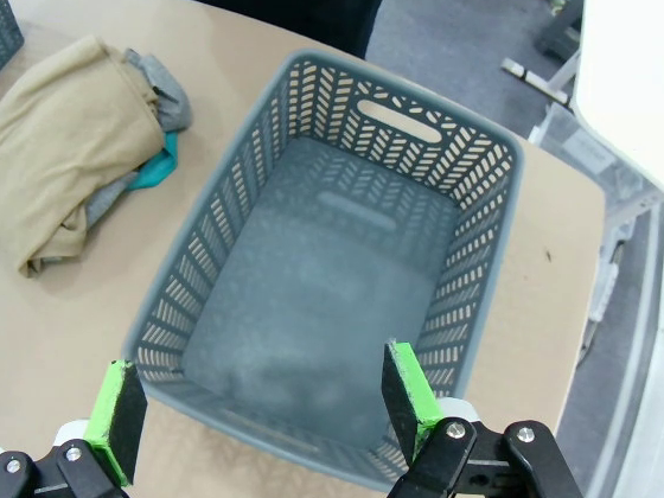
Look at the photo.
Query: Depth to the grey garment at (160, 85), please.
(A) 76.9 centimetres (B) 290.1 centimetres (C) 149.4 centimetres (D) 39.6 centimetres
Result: D
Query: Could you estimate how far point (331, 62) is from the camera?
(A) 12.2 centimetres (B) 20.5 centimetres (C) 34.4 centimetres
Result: C
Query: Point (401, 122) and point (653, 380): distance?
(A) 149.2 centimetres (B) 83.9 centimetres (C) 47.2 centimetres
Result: A
